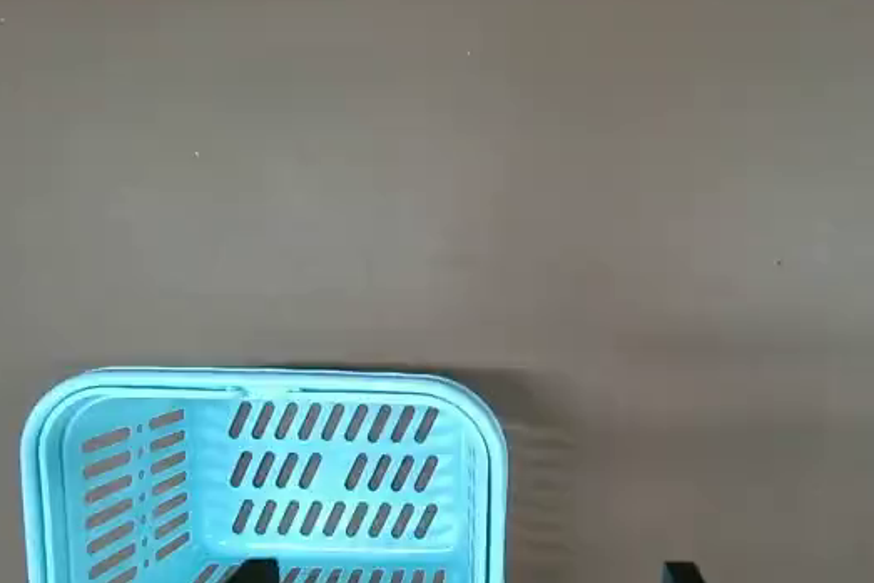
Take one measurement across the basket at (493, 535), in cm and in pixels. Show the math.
Actual size ~ 32.3 cm
Edges: (25, 534), (505, 543)
Apparent size = sqrt((505 - 25)**2 + (543 - 534)**2) = 480 px
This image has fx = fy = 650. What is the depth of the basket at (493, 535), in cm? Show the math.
Distance = focal length * actual size / apparent size = 650 * 32.3 / 480 = 43.7 cm
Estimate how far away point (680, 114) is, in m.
0.57
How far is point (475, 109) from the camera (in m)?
0.57
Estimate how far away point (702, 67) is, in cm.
56.8
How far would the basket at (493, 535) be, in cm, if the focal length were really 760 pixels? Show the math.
Distance = focal length * actual size / apparent size = 760 * 32.3 / 480 = 51.1 cm
